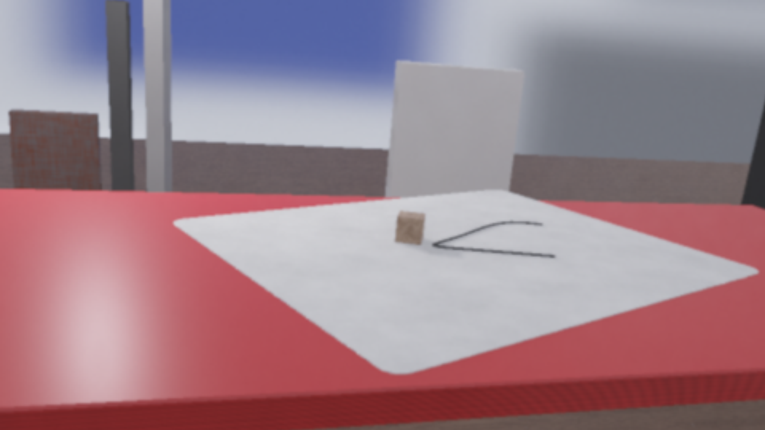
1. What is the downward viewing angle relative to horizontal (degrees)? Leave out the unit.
15
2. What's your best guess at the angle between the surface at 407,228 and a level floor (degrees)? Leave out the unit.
90
